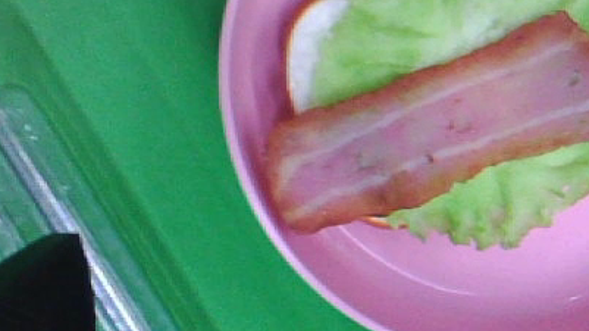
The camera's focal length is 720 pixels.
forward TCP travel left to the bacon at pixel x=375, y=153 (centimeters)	13.4
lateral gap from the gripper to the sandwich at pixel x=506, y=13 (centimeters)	right by 4.8
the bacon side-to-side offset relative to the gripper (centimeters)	left by 0.1
